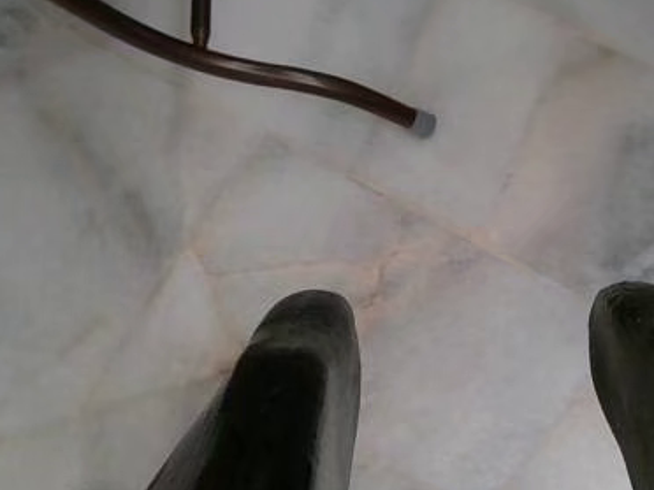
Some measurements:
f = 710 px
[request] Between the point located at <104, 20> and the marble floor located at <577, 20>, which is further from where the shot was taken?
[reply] the marble floor
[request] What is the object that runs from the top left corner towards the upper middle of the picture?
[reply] It is a curved, shiny brown tube with a grey cap on its end, perhaps part of a piece of furniture.
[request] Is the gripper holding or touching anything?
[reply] No, the gripper's dark fingers are apart with nothing visible between them.
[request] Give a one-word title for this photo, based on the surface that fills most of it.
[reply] Marble
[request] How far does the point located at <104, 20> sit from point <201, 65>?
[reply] 0.085 m
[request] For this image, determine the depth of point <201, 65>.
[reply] 0.648 m
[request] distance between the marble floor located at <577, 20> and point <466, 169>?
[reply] 0.214 m
